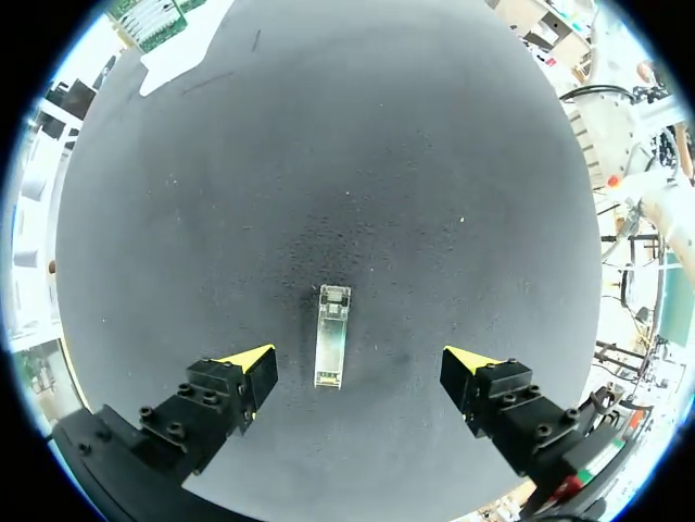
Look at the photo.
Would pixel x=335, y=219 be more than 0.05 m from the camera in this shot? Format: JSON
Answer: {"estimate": true}
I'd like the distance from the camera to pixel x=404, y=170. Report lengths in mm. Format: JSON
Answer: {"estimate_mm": 116}
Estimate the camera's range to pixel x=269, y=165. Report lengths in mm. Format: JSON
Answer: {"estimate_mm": 110}
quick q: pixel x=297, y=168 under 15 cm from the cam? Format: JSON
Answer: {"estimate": true}
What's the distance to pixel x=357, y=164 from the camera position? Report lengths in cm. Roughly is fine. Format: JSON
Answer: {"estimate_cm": 11}
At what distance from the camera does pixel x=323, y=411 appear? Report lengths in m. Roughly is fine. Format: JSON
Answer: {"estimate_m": 0.11}
